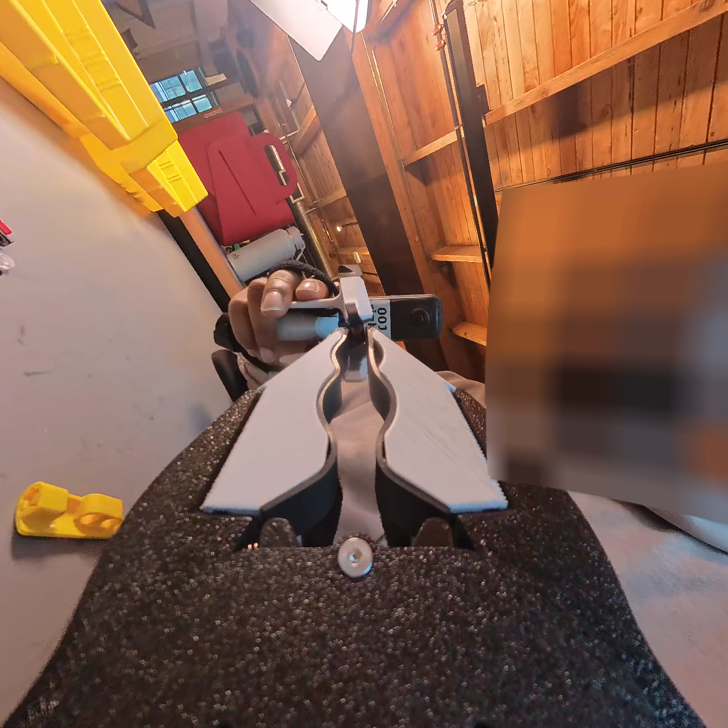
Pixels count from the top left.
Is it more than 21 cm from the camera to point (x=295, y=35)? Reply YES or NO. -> YES
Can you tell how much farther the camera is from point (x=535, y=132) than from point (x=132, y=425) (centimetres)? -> 242
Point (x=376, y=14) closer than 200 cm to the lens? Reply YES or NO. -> NO
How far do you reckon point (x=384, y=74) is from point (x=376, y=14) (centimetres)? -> 51
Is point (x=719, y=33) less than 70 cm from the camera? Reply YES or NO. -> NO
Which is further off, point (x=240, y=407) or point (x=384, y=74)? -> point (x=384, y=74)
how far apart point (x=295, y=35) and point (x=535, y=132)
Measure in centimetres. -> 295
